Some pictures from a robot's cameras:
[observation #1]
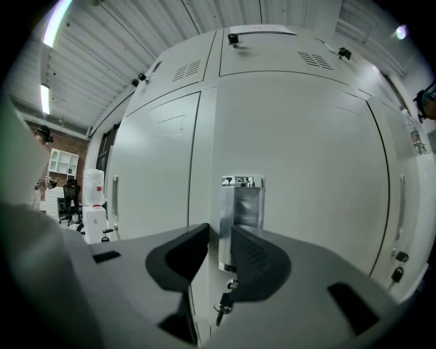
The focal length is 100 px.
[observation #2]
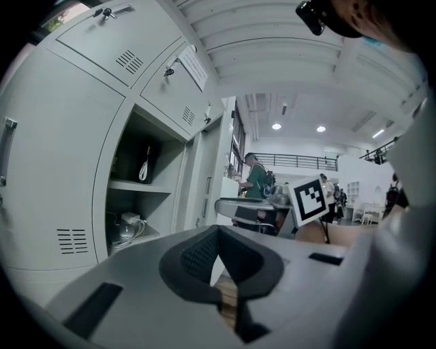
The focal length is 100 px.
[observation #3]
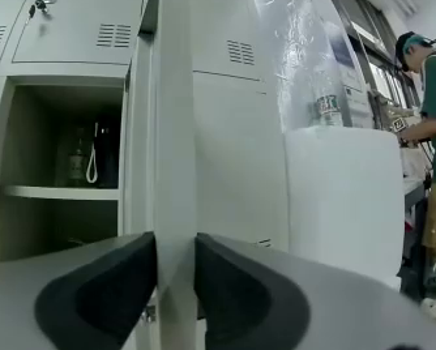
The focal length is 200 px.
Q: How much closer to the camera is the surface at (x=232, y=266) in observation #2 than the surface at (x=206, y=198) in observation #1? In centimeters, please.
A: 4.0 cm.
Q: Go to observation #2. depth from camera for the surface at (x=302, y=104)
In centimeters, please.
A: Approx. 309.8 cm.
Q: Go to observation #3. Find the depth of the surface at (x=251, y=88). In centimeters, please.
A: Approx. 41.5 cm.
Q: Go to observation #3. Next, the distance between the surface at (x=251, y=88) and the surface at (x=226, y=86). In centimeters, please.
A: Approx. 6.3 cm.
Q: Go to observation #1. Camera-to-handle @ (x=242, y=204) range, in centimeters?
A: Approx. 10.1 cm.
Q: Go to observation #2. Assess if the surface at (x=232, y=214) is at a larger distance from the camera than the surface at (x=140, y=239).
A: Nope.
